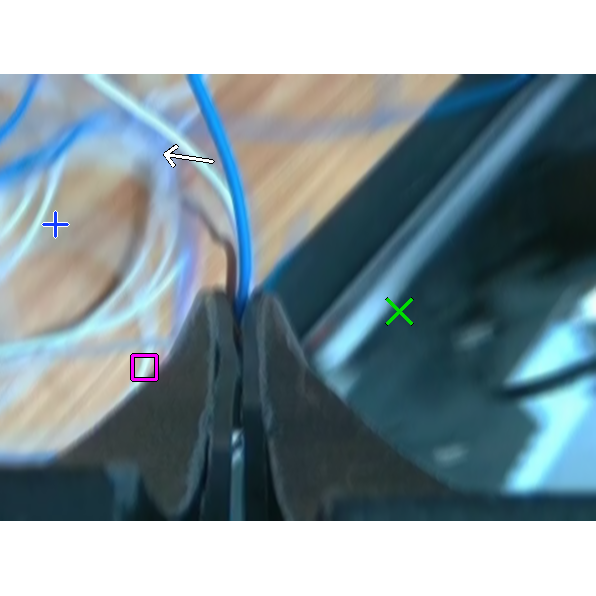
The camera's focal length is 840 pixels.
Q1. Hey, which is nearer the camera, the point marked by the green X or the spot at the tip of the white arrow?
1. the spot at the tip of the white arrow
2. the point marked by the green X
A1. 1

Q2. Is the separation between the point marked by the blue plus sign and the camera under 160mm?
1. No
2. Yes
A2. 1

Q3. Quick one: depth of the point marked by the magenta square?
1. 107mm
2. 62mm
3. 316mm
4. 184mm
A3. 3

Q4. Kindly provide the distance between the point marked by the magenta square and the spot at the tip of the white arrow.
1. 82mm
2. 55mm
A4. 1

